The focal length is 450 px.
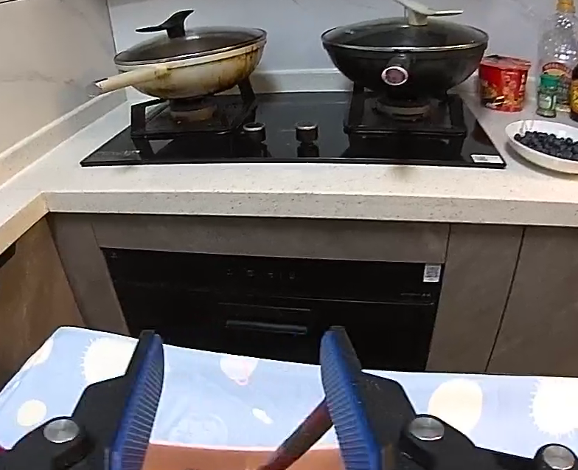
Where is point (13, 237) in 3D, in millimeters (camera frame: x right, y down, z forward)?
(-445, 5, 648)

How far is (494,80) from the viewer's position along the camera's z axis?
2.957 feet

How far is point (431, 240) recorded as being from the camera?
65.6 centimetres

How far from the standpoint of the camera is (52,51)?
0.888 meters

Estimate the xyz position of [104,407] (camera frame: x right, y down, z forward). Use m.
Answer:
(-0.038, 0.036, 0.085)

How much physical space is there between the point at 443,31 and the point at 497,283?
1.438 ft

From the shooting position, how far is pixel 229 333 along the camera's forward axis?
2.737ft

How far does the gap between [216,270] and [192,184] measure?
0.158m

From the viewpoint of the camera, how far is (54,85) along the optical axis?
91.4cm

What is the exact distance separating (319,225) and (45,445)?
2.012 feet

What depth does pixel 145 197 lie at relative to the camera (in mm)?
684

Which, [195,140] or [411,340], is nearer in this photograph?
[411,340]

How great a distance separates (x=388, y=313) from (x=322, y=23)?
72.0 centimetres

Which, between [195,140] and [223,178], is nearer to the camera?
[223,178]

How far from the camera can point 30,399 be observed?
39.7 centimetres

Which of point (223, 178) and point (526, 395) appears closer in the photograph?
point (526, 395)

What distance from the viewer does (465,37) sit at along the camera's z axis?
0.708m
